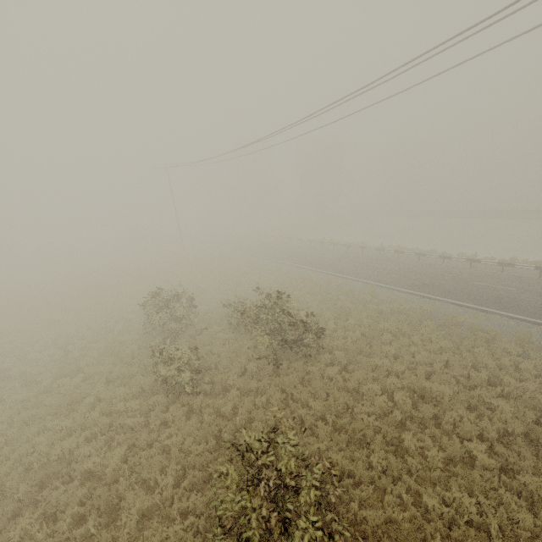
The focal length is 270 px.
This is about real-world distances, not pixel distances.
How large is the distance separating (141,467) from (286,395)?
4992mm

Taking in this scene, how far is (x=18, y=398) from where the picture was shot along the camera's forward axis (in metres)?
11.4

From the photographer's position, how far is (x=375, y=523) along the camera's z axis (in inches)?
250

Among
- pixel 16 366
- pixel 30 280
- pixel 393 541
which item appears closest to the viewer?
pixel 393 541

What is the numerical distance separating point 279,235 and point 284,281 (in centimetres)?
1863

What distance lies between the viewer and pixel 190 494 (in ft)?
23.9

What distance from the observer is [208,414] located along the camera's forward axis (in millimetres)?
9891

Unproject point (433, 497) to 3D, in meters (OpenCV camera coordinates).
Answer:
(3.94, 5.51, 6.59)

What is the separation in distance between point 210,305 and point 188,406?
31.3ft

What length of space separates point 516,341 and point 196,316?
52.1 feet

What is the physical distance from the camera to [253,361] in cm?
1260

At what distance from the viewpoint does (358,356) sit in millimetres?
11906

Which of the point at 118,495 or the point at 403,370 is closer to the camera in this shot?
the point at 118,495

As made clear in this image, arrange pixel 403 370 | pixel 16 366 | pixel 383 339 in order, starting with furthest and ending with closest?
pixel 16 366 > pixel 383 339 > pixel 403 370

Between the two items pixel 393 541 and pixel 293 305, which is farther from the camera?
pixel 293 305

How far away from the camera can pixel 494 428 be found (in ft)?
26.3

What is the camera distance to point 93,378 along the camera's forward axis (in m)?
12.3

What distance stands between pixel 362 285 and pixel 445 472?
13.8 meters

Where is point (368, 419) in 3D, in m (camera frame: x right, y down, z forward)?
(3.08, 4.68, 8.54)

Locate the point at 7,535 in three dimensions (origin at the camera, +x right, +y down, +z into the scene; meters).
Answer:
(-6.44, 6.46, 6.61)

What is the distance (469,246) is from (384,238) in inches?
411

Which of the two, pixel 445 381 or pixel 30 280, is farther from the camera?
pixel 30 280
